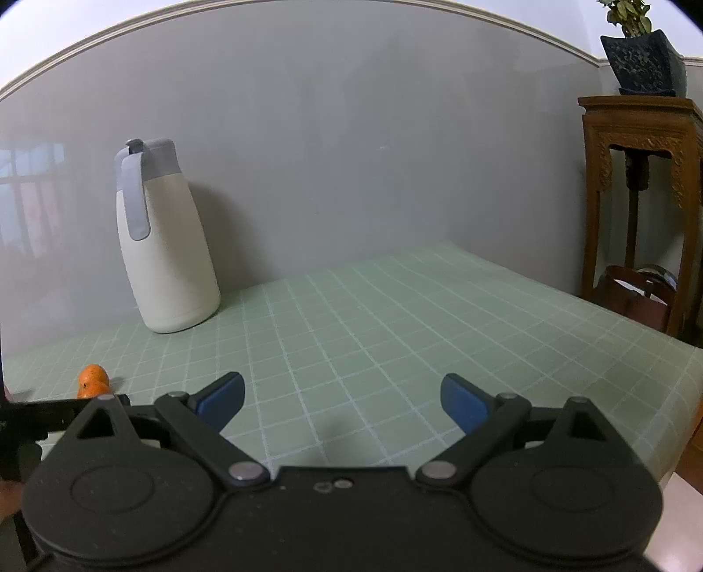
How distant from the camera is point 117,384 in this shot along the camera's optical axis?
29.7cm

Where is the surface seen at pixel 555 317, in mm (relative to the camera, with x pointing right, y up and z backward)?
(226, -19, -300)

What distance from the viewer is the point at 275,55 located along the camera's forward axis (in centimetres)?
42.8

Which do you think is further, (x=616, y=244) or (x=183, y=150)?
(x=616, y=244)

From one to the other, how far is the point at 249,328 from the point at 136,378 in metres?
0.153

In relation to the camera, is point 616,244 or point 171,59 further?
point 616,244

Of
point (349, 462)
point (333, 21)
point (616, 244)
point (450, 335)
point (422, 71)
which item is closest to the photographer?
point (349, 462)

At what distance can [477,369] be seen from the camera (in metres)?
0.250

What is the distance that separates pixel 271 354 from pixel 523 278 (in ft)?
1.145

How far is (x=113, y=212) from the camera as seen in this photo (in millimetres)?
432

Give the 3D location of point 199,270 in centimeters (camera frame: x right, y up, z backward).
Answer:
(-19.8, 4.0, -41.0)

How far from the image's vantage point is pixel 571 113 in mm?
635

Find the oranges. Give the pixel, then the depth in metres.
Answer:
(93,379), 0.261 metres

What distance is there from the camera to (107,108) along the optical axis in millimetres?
367

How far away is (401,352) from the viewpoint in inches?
11.68

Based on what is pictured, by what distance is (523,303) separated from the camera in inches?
13.53

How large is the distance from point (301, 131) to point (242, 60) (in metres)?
0.169

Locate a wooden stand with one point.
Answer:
[632, 213]

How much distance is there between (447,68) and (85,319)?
85.7 cm
